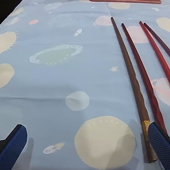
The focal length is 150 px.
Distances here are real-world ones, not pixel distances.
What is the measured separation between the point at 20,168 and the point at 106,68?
14.4 centimetres

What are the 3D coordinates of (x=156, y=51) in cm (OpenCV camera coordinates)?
(9.9, -4.6, 18.6)

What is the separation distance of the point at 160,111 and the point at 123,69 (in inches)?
2.65

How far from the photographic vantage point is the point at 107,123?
0.134 meters

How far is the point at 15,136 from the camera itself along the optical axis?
91mm

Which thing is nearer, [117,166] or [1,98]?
[117,166]

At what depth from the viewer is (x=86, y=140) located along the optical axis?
127mm

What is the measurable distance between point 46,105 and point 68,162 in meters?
0.063

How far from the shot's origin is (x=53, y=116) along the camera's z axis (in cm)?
14.3

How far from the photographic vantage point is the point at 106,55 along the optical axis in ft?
0.624

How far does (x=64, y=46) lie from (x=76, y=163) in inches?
6.13

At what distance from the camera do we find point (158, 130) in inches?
3.61

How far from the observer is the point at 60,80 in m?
0.170

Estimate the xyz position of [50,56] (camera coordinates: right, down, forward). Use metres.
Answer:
(-0.048, -0.039, 0.197)

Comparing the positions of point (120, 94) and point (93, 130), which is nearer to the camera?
point (93, 130)

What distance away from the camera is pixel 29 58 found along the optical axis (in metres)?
0.198
